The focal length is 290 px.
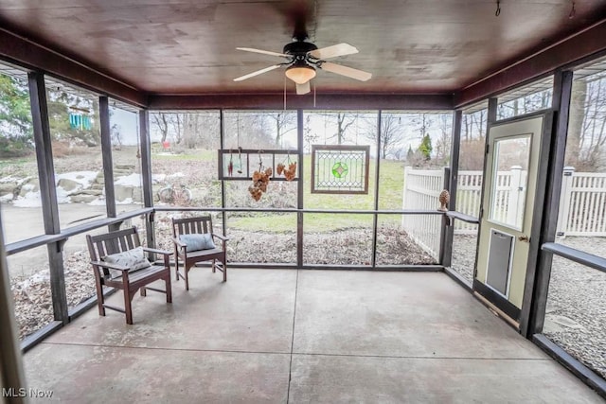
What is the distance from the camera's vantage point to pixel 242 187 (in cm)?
452

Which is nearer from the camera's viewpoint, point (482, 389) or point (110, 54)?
point (482, 389)

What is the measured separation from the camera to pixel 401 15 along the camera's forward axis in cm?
204

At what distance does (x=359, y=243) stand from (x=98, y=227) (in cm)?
363

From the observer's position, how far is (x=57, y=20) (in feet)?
6.91

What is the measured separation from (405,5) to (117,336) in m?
3.60

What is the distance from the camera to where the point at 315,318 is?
306cm

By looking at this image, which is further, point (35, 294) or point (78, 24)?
point (35, 294)

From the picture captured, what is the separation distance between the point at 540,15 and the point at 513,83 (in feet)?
3.66

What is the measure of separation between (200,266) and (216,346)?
83.9 inches

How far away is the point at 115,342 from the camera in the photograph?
265 cm

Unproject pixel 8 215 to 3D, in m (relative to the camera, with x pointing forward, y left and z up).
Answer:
(2.62, 2.64, -0.12)

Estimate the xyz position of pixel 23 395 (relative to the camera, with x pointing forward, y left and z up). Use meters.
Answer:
(0.50, 0.48, -0.34)

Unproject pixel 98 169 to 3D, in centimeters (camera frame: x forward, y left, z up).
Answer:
(358, 251, 39)

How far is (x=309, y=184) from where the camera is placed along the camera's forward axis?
442cm

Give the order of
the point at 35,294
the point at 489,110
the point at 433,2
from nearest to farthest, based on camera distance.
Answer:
the point at 433,2
the point at 35,294
the point at 489,110

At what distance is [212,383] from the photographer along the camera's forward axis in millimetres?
2154

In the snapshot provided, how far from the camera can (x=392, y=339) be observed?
8.90ft

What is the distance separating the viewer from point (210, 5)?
1.90m

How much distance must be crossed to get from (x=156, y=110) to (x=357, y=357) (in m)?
4.19

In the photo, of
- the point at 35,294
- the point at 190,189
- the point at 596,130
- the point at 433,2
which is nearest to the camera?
the point at 433,2

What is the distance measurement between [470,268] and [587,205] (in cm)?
178

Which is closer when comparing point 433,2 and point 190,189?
point 433,2
